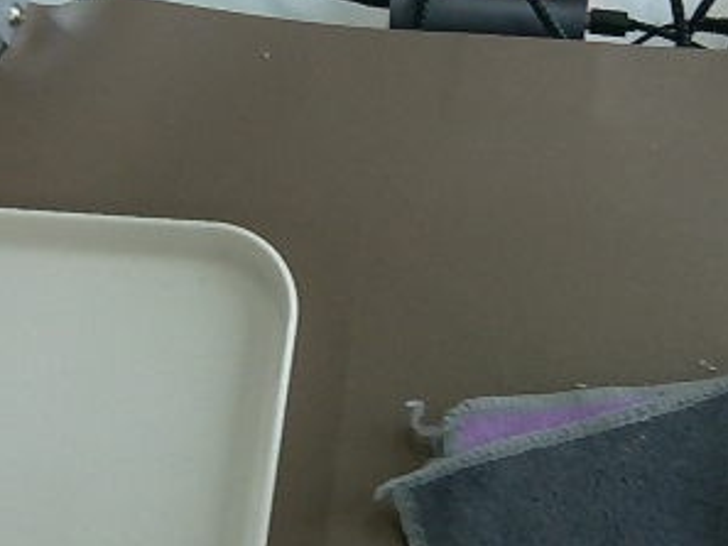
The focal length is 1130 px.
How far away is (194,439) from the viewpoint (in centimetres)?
39.0

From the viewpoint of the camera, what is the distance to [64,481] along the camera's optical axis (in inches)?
15.39

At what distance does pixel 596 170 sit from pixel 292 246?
0.114 meters

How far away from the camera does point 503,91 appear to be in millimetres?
426

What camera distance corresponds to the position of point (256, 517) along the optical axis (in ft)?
1.223

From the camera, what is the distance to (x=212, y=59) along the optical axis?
1.459ft

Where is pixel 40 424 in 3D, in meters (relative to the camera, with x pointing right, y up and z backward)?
(-0.110, -0.052, -0.399)

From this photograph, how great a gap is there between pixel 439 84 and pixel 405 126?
22 mm

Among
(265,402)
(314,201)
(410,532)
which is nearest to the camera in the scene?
(410,532)

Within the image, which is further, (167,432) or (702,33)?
(702,33)

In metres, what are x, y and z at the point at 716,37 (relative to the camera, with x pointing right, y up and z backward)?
(0.164, 0.109, -0.514)

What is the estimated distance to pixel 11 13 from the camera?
0.449m

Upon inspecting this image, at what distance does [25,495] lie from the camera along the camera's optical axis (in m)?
0.391

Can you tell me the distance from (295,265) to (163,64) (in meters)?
0.103

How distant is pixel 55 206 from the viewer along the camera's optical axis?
0.429 m

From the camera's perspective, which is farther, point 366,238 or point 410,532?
point 366,238

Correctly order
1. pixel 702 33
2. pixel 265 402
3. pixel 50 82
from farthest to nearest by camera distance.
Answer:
pixel 702 33 > pixel 50 82 > pixel 265 402

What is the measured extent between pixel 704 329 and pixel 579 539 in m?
0.086

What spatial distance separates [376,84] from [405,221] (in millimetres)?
59

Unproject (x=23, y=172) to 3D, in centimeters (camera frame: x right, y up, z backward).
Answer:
(-12.9, 3.8, -43.6)

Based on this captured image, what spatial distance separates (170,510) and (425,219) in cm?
13.3

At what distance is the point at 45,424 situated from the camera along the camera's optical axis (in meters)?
0.399

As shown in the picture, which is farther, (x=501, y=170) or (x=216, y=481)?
(x=501, y=170)
